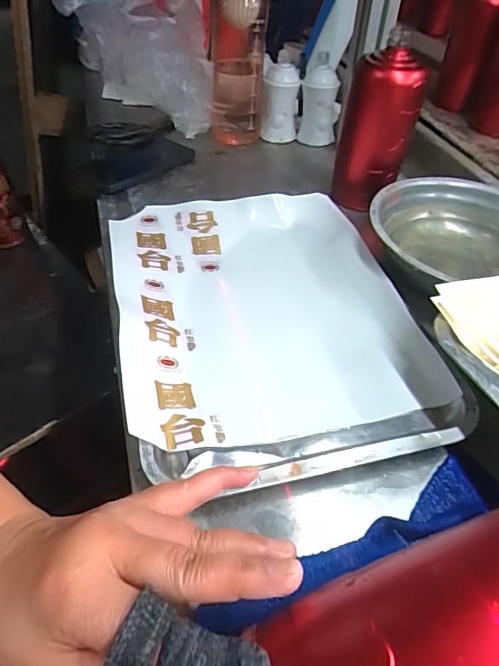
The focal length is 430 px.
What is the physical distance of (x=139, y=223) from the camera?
48.5 cm

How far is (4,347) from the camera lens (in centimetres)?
61.3

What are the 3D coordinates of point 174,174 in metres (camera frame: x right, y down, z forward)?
(-0.105, -0.223, 0.612)

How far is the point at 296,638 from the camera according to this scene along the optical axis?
0.170m

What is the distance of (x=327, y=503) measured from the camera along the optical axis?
30.4 centimetres

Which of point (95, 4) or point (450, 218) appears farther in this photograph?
point (95, 4)

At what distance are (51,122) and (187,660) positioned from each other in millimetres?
1170

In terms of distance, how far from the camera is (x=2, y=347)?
24.11 inches

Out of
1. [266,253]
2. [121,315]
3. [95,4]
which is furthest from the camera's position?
[95,4]

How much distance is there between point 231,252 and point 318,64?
0.358 metres

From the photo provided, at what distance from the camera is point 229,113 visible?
2.340 feet

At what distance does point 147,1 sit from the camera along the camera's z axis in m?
0.696

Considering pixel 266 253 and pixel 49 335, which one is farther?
pixel 49 335

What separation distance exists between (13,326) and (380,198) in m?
0.544

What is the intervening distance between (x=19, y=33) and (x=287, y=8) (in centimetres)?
58.4

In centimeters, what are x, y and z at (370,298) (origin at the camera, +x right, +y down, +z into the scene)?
(11.9, -3.3, 42.4)

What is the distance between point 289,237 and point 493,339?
9.64 inches

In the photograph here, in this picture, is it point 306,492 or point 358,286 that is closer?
point 306,492

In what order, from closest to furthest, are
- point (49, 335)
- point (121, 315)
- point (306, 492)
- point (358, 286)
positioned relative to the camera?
point (306, 492)
point (121, 315)
point (358, 286)
point (49, 335)

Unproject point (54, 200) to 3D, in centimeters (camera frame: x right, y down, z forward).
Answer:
(-55.2, -37.5, 122.9)

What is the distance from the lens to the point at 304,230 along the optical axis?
1.645 feet

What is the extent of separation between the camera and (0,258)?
776mm

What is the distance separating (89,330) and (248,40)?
0.474 metres
